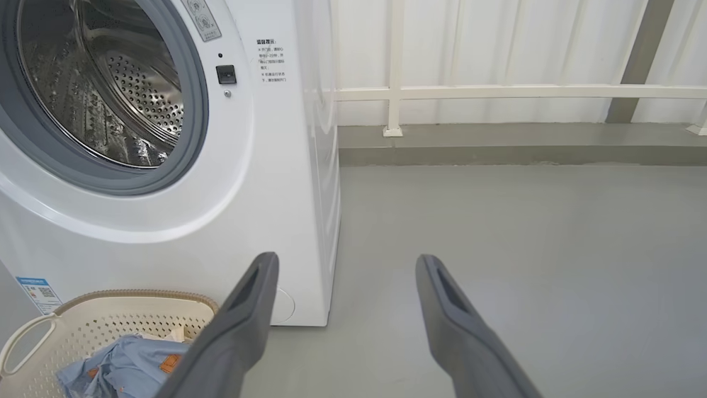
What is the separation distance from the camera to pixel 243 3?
0.354 metres

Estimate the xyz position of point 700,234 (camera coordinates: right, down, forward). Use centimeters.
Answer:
(83.4, 8.6, 84.8)

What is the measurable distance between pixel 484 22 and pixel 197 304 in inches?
46.20

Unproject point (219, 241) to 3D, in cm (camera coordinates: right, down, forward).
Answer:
(-19.9, 6.4, 51.3)

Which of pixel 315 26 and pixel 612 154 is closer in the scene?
pixel 315 26

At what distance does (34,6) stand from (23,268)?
42.9cm

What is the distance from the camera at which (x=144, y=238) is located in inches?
20.66

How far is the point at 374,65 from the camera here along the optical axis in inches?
48.35

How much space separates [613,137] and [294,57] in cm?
128.3

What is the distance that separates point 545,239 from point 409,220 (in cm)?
32.4

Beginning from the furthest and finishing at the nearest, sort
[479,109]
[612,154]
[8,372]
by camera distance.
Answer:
[479,109]
[612,154]
[8,372]

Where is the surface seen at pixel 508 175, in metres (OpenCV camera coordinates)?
(0.500, -0.073, 1.162)

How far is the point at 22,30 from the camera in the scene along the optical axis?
1.386 feet

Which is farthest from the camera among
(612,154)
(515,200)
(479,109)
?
(479,109)

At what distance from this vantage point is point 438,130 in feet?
4.426

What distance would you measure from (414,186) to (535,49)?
620mm

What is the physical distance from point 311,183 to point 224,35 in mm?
200

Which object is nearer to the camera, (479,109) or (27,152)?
(27,152)

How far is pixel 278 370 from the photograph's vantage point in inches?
22.08

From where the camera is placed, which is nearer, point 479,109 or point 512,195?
point 512,195

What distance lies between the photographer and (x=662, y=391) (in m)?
0.516

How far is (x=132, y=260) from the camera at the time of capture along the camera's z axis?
0.541 metres

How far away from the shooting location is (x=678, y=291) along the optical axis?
0.692m
